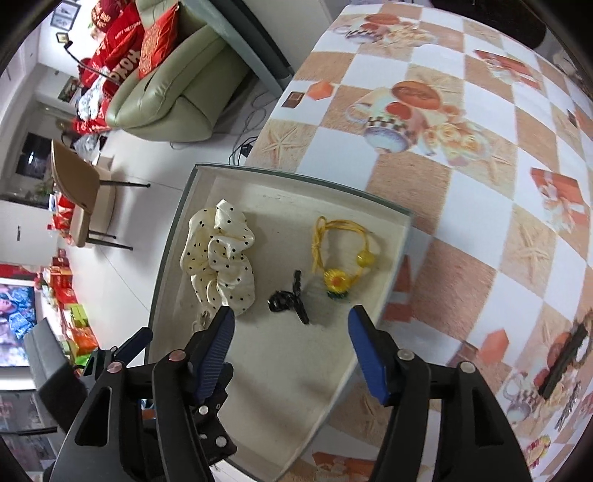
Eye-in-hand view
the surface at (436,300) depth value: 5.8 inches.
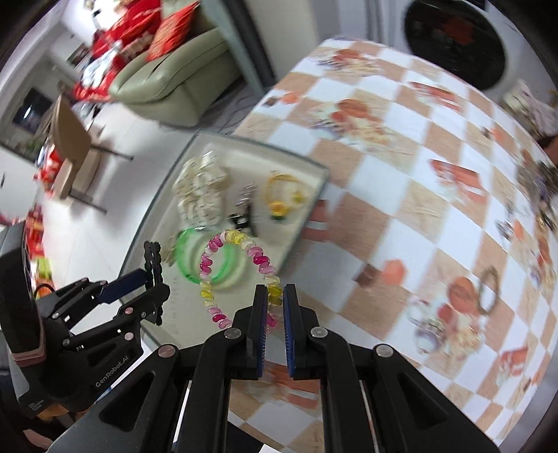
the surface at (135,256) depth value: 11.2 inches.
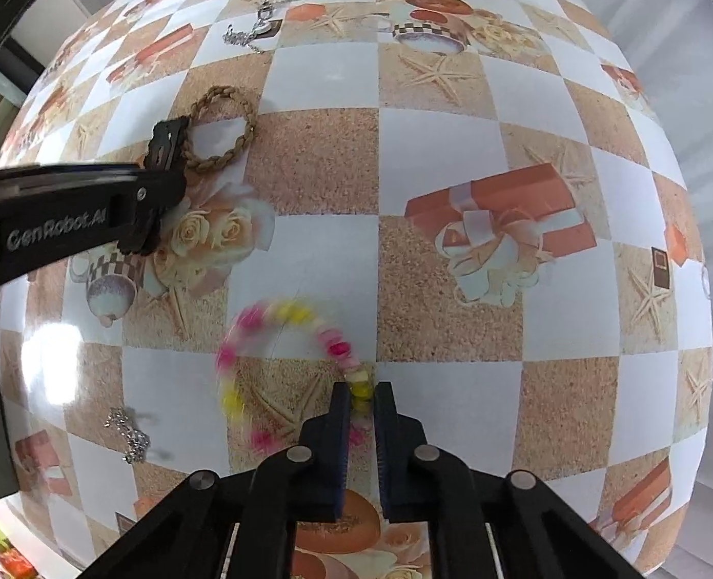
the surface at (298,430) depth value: 4.9 inches.
